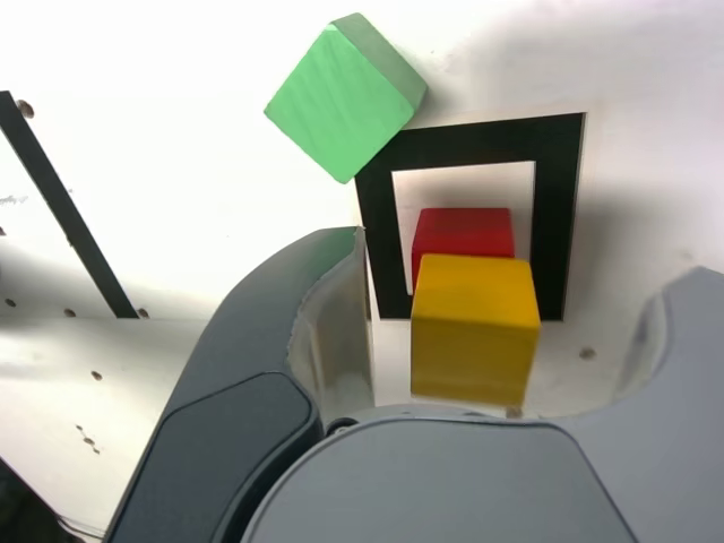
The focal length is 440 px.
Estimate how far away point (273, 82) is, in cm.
19.0
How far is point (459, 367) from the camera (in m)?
0.152
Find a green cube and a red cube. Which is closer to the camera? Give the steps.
Green cube: pixel (351, 95), depth ≈ 14.6 cm
Red cube: pixel (456, 231), depth ≈ 18.5 cm
Depths: 14.6 < 18.5
Closer to the camera: green cube
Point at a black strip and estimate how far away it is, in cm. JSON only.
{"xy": [18, 135], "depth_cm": 23.6}
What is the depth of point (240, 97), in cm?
19.7
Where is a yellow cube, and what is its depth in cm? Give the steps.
Pixel: (476, 321)
Edge pixels: (412, 320), (538, 335)
Size in the image = √((538 - 412)² + (335 - 320)²) = 127 px
Real size ≈ 4.0 cm
Depth = focal length · real size / size in the image = 440 · 4.0 / 127 = 13.9 cm
